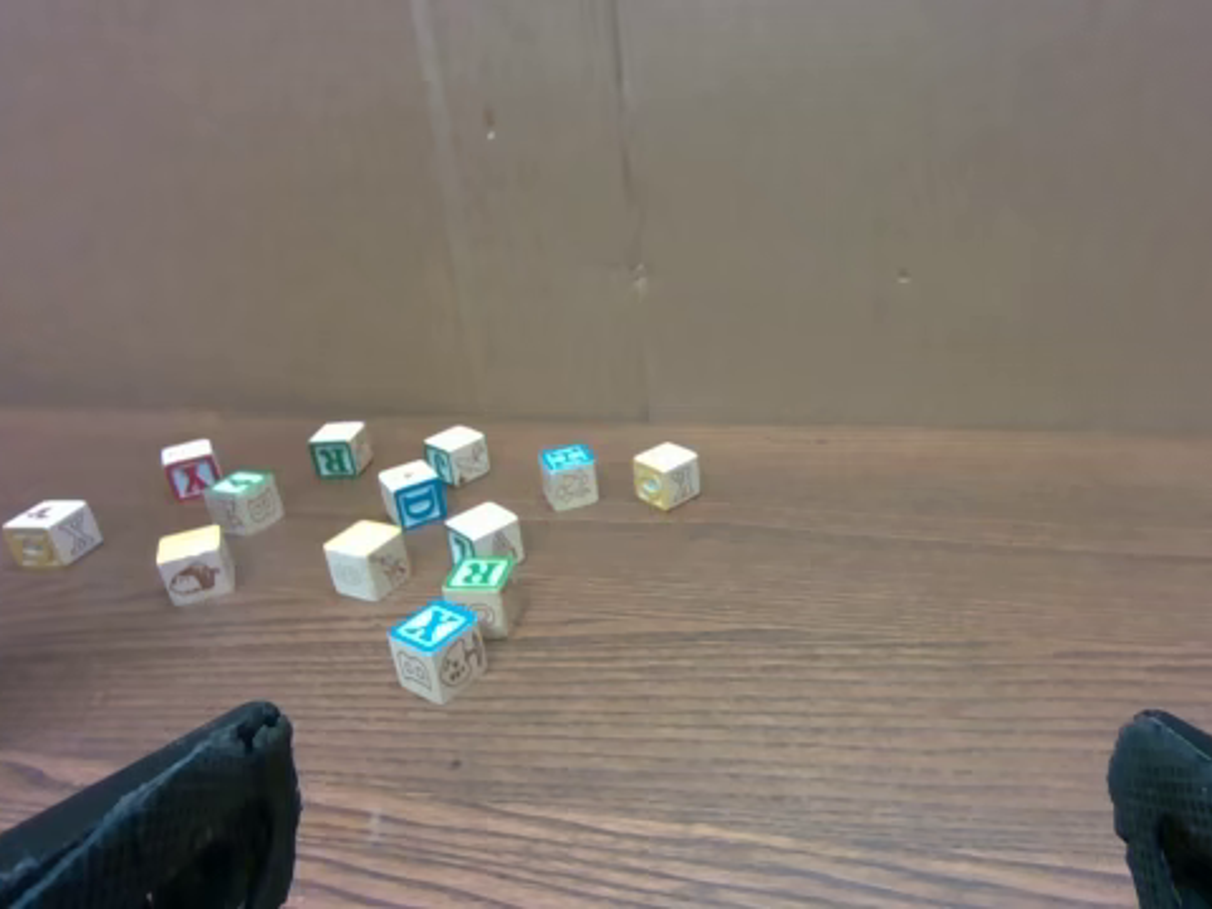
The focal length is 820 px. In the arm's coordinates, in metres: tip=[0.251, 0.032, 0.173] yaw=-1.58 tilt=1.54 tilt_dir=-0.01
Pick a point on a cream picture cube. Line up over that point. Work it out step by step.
Cream picture cube: at (665, 465)
Spot straight below the gripper: below the image
Error right in the image ≈ -0.044 m
Error up in the image ≈ 0.388 m
Image right, in the arm's axes = (cos(yaw), sin(yaw)) = (cos(-1.58), sin(-1.58)) = (-0.009, -1.000)
Image up, in the arm's axes = (-sin(yaw), cos(yaw)) = (1.000, -0.009)
Move = error right × image right + error up × image up = -0.044 × (-0.009, -1.000) + 0.388 × (1.000, -0.009) = (0.388, 0.041) m
Goal = tip + move = (0.251, 0.032) + (0.388, 0.041) = (0.639, 0.073) m
Distance to move = √(0.388² + 0.041²) = 0.390 m
Already lined up (within 0.02 m)? 0.390 ≥ 0.02, so no
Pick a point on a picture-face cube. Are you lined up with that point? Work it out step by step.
Picture-face cube: at (367, 556)
Spot straight below the gripper: below the image
Error right in the image ≈ -0.197 m
Error up in the image ≈ 0.293 m
Image right, in the arm's axes = (cos(yaw), sin(yaw)) = (cos(-1.58), sin(-1.58)) = (-0.009, -1.000)
Image up, in the arm's axes = (-sin(yaw), cos(yaw)) = (1.000, -0.009)
Move = error right × image right + error up × image up = -0.197 × (-0.009, -1.000) + 0.293 × (1.000, -0.009) = (0.295, 0.194) m
Goal = tip + move = (0.251, 0.032) + (0.295, 0.194) = (0.546, 0.226) m
Distance to move = √(0.295² + 0.194²) = 0.353 m
Lined up (within 0.02 m)? 0.353 ≥ 0.02, so no
